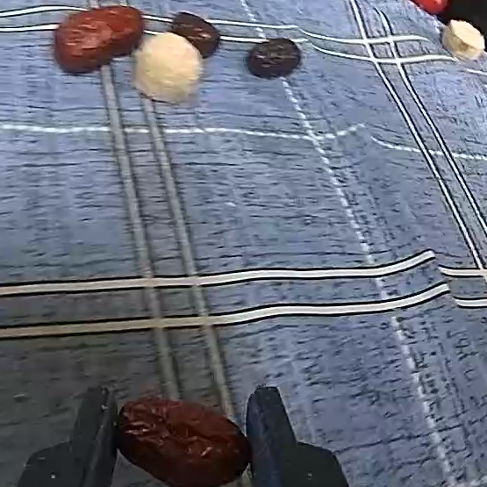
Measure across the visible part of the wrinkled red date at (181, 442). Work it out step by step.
Actual span: about 1.8 cm
Edges: (165, 483), (198, 404)
Span in the image = sqrt((198 - 165)^2 + (483 - 404)^2) = 86 px
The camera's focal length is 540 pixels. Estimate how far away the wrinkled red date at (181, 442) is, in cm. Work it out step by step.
Depth = focal length * actual span / span in the image = 540 * 1.8 / 86 = 11.3 cm
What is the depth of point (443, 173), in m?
0.242
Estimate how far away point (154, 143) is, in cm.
21.2
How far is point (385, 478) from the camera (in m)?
0.155
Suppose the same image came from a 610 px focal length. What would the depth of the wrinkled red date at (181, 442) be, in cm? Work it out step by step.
Depth = focal length * actual span / span in the image = 610 * 1.8 / 86 = 12.8 cm
